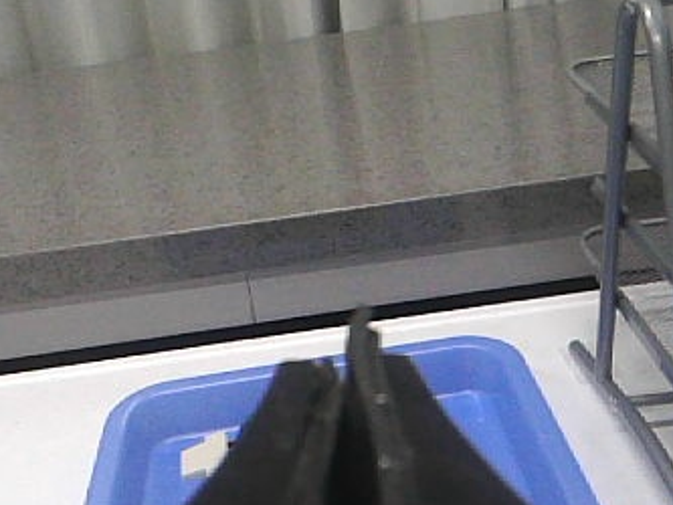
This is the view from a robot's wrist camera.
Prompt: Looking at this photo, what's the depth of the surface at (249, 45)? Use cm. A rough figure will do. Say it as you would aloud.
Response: One hundred twenty-five centimetres.

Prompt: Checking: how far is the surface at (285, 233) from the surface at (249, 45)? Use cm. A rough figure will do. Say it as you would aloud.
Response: Fifty-nine centimetres.

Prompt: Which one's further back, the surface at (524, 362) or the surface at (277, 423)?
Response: The surface at (524, 362).

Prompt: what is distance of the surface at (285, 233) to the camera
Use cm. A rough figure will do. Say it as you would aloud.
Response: Seventy-two centimetres.

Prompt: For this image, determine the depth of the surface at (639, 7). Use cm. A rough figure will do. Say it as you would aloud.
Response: Forty-four centimetres.

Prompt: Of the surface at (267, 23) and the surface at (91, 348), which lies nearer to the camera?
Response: The surface at (91, 348).

